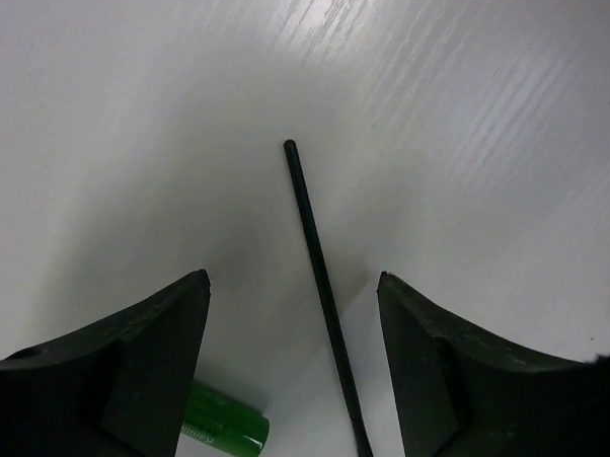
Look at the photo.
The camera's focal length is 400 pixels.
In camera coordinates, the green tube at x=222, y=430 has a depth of 16.3 cm.
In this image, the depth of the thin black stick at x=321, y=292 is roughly 15.8 cm.
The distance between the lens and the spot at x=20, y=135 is 13.2 cm.
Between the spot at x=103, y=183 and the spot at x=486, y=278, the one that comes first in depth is the spot at x=103, y=183.
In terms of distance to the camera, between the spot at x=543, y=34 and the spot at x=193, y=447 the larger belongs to the spot at x=193, y=447.
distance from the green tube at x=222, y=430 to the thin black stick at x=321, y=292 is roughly 7.1 cm
